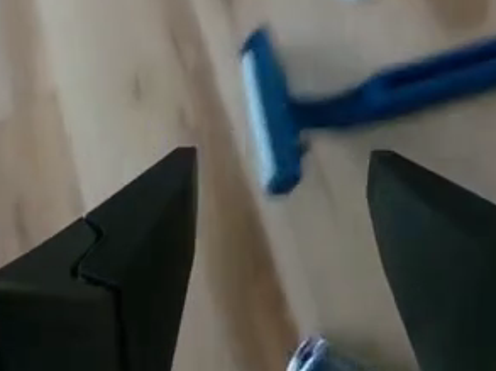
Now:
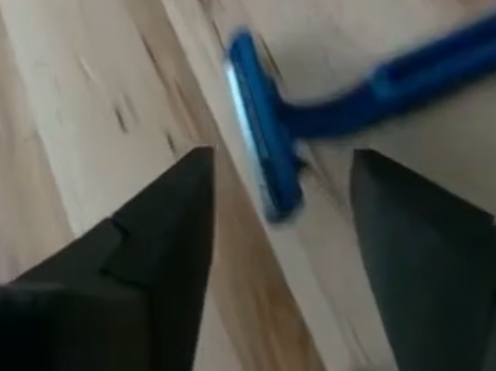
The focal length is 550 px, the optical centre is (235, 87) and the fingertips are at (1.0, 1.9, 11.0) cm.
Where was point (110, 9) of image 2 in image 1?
out of view
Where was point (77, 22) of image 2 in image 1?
[106, 1]
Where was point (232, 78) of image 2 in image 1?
[248, 69]
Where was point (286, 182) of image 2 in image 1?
[287, 161]
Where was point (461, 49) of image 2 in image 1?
[448, 70]
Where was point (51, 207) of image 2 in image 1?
[62, 160]
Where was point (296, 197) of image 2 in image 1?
[294, 176]
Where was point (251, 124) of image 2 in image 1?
[262, 110]
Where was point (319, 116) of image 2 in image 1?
[319, 111]
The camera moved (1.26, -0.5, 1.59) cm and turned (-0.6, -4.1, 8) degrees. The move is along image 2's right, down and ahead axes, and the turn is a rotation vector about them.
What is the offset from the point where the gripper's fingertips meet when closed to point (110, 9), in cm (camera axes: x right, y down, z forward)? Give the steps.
Match in image 1: out of view, so can't triangulate
Depth: about 14.1 cm
Right of the camera = (x - centre x) * depth / focal length = (110 - 235) * 14.1 / 550 = -3.2 cm
Down from the camera = (y - centre y) * depth / focal length = (9 - 87) * 14.1 / 550 = -2.0 cm
Offset = (right, down, depth) - fingertips = (-3.2, -2.0, 14.1) - (1.0, 1.9, 11.0) = (-4.2, -3.9, 3.1) cm
Between the fingers? no
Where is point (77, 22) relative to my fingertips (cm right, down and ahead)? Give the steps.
Match in image 1: (106, 1)
Lens distortion: small
Without the rotation = (106, 1) rotated by (0.6, 4.1, -8) degrees = (136, 12)
Disparity in x = 136 - 77 = 59 px
Pixels from centre = 136 - 235 = -99 px
Depth = (focal length * move right - pixels from centre * move ahead) / disparity = (550 * 1.26 - (-99) * 1.59) / 59 = (693 - (-157.41)) / 59 = 850.41 / 59 = 14.4 cm
Right of the camera = (x - centre x) * depth / focal length = (77 - 235) * 14.4 / 550 = -4.1 cm
Down from the camera = (y - centre y) * depth / focal length = (22 - 87) * 14.4 / 550 = -1.7 cm
Offset = (right, down, depth) - fingertips = (-4.1, -1.7, 14.4) - (1.0, 1.9, 11.0) = (-5.1, -3.6, 3.4) cm
Between the fingers? no
